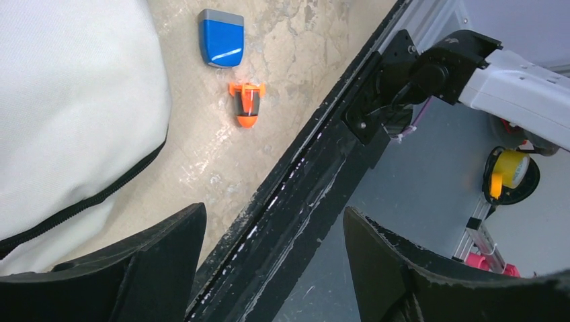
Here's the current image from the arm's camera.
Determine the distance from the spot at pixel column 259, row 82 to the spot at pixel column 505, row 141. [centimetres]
72.0 centimetres
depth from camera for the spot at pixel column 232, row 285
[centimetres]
35.8 centimetres
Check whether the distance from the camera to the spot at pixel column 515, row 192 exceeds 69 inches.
yes
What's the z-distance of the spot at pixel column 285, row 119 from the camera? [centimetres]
37.6 centimetres
